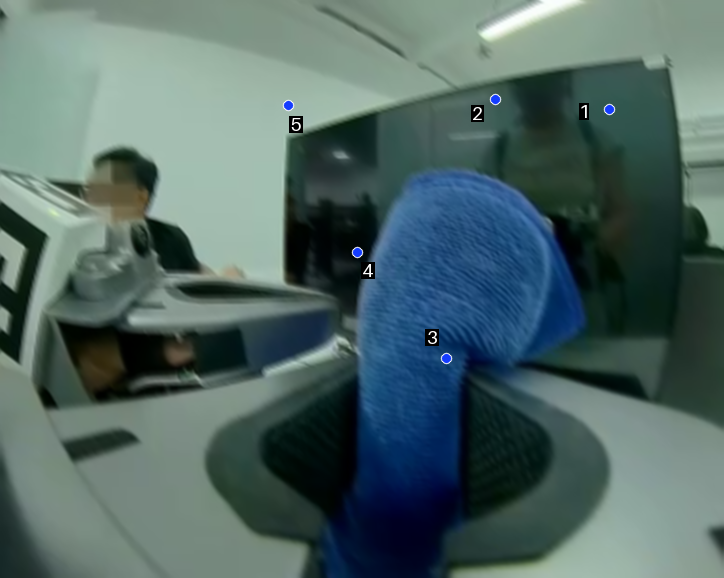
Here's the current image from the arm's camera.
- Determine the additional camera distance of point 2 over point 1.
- 7.4 centimetres
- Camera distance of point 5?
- 207.0 centimetres
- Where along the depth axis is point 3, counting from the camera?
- 7.9 centimetres
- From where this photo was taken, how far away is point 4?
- 43.0 centimetres
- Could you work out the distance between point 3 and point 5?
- 261.9 centimetres
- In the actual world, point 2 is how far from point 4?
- 28.7 centimetres
